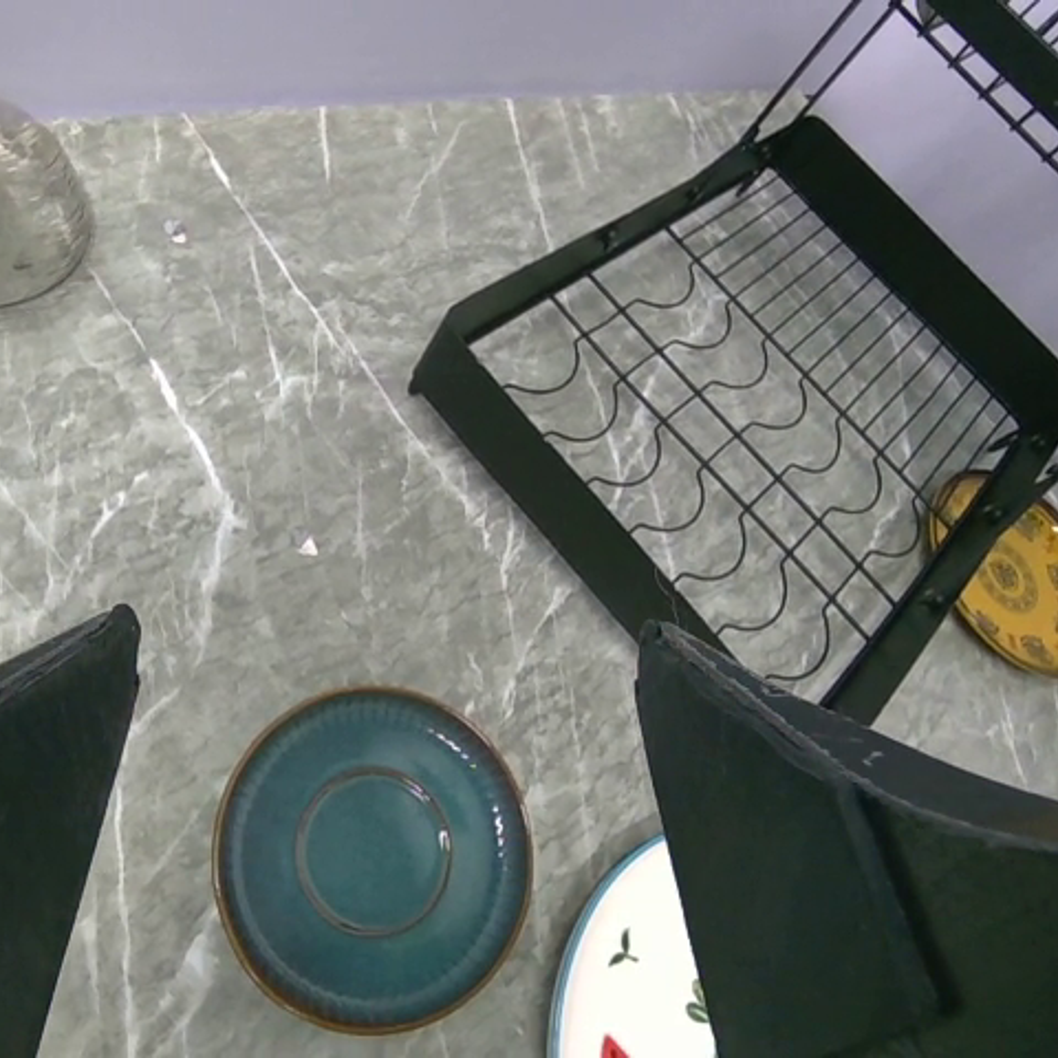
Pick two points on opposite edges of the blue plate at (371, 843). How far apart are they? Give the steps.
True size ≈ 14.0 cm
Opposite edges: (214, 860), (530, 860)
Apparent size = 530 − 214 = 316 px
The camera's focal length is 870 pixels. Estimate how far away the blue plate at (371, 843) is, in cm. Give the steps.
Distance from the camera = focal length × true size / apparent size = 870 × 14.0 / 316 = 38.5 cm
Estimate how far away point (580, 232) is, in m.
0.592
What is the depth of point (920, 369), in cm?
64.5
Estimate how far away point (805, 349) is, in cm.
61.0
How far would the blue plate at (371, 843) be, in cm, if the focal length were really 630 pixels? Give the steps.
Distance from the camera = focal length × true size / apparent size = 630 × 14.0 / 316 = 27.9 cm
